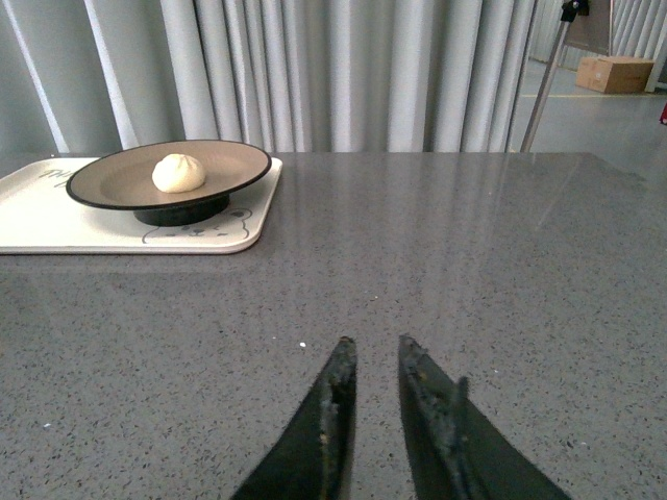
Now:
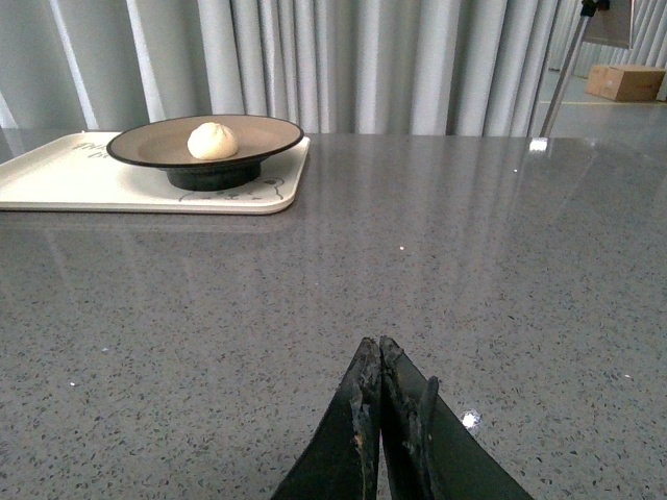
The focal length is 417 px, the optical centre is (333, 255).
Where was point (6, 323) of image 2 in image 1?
out of view
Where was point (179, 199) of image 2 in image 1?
[143, 237]
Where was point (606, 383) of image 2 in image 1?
[565, 453]
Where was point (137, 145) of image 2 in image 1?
[99, 180]
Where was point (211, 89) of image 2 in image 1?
[182, 109]
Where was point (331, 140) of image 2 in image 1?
[306, 160]
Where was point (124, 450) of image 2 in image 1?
out of view
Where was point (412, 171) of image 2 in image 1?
[385, 195]
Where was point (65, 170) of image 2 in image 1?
[28, 203]
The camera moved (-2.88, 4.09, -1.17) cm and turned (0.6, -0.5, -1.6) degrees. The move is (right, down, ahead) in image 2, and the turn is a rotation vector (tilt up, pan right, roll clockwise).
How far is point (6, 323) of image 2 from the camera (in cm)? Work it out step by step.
Match in image 1: out of view, so can't triangulate
Depth ≈ 27.5 cm
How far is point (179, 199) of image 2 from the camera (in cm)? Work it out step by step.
Match in image 1: (143, 237)
Lens distortion: small
Without the rotation = (143, 237) rotated by (-0.6, 0.5, 1.6) degrees = (148, 236)
Parallax in y = 236 - 199 = 37 px
Pixels from centre = 236 - 255 = -19 px
Depth = (focal length · move down - pixels from centre · move ahead) / parallax = (417 · 4.09 - (-19) · (-1.17)) / 37 = (1705.53 - 22.23) / 37 = 1683.3 / 37 = 45.5 cm
